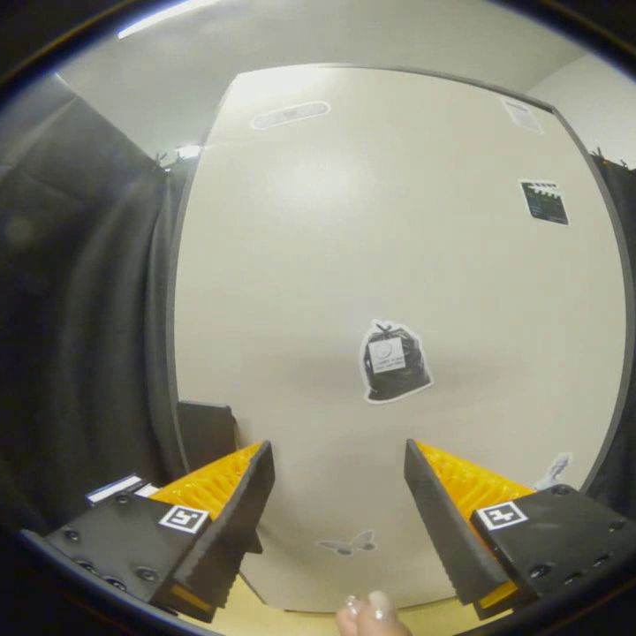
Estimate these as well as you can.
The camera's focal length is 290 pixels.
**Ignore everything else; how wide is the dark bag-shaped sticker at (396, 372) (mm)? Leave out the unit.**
43

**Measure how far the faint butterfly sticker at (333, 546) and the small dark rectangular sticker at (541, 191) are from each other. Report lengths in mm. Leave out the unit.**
419

